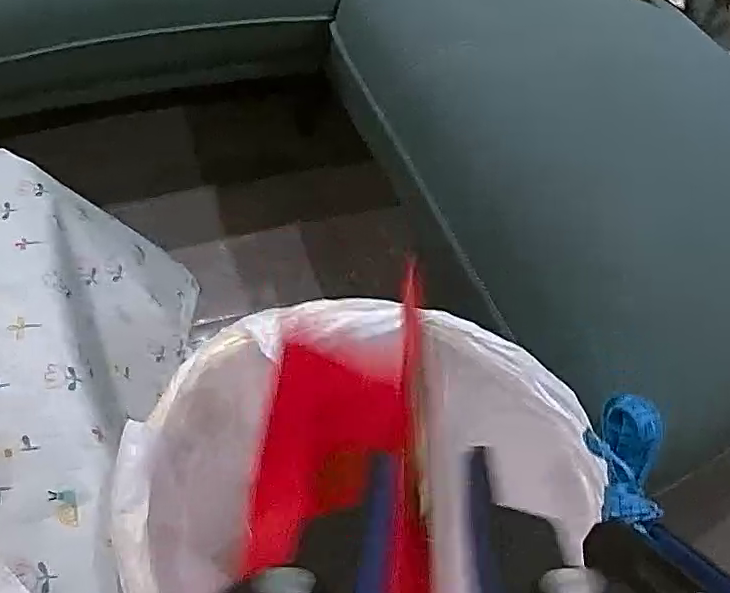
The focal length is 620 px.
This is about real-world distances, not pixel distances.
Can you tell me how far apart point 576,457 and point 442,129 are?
1.391 ft

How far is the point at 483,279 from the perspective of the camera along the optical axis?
609 mm

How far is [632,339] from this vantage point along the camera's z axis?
20.15 inches

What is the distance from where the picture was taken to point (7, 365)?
0.300m

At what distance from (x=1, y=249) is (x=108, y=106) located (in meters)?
0.818

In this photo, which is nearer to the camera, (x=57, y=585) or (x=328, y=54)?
(x=57, y=585)

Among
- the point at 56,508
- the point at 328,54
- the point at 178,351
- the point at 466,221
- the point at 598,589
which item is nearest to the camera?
the point at 598,589

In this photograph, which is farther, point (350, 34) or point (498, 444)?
point (350, 34)

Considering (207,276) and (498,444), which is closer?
(498,444)

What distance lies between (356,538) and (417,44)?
0.703m

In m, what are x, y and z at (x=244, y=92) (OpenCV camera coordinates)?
(-0.241, -0.398, 1.150)

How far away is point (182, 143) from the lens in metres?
1.046

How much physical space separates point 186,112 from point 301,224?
33.3 cm

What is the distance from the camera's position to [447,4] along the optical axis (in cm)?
73.2

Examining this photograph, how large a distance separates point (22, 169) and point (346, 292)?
24.08 inches

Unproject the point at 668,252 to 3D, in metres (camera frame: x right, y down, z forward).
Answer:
(0.303, -0.045, 0.565)

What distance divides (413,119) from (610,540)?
587mm

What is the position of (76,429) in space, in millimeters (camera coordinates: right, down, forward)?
(-151, 68, 291)

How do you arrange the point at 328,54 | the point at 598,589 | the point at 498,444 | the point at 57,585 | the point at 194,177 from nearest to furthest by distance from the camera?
the point at 598,589, the point at 57,585, the point at 498,444, the point at 328,54, the point at 194,177

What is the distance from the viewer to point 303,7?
79.9 centimetres

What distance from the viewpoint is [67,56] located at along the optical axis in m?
0.690

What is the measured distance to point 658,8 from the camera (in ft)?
2.985

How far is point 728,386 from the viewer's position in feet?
1.693
